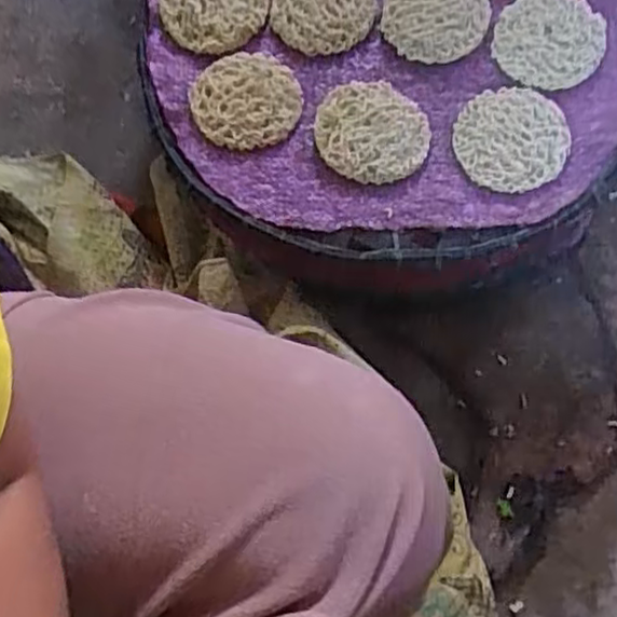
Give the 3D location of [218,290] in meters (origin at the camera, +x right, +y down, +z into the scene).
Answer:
(-0.061, -0.012, 0.511)

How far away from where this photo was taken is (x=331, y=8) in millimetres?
532

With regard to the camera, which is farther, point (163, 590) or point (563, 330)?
point (563, 330)

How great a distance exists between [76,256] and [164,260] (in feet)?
0.211

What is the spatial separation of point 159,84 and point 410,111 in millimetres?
180

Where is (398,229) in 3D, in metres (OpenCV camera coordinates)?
(0.059, -0.053, 0.509)

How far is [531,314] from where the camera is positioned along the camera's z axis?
0.538m

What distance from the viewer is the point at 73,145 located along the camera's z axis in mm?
585

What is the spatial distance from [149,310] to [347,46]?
24.8cm

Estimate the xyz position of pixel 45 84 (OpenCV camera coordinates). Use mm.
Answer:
(-213, -182, 596)

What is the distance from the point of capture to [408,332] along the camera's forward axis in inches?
21.35

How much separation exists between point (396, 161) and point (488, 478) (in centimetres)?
22.9

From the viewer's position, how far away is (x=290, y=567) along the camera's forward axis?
35.0 cm

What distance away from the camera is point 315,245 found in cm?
50.4

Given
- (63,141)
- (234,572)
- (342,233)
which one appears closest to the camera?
(234,572)

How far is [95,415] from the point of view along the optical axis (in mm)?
380

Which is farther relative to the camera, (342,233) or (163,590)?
(342,233)

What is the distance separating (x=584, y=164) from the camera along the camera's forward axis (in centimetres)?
51.3

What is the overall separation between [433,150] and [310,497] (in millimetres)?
266

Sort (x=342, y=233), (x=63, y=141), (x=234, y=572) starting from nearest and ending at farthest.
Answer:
(x=234, y=572) → (x=342, y=233) → (x=63, y=141)

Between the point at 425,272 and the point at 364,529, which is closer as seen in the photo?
the point at 364,529

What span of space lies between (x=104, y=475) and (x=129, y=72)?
36.7 cm

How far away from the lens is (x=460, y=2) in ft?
1.751
